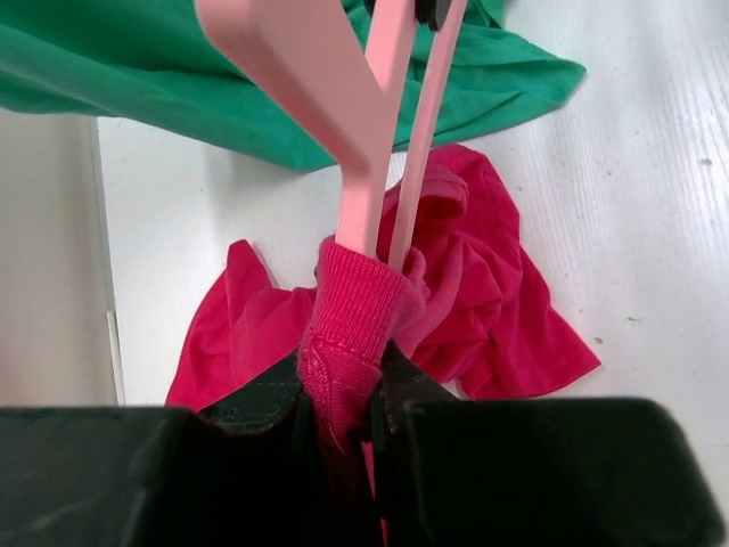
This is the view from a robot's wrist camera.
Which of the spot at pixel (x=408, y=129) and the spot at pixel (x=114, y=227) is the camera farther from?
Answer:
The spot at pixel (x=114, y=227) is deeper.
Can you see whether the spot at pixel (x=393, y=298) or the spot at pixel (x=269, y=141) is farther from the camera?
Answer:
I think the spot at pixel (x=269, y=141).
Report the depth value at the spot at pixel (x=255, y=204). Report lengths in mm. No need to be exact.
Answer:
Somewhere near 444 mm.
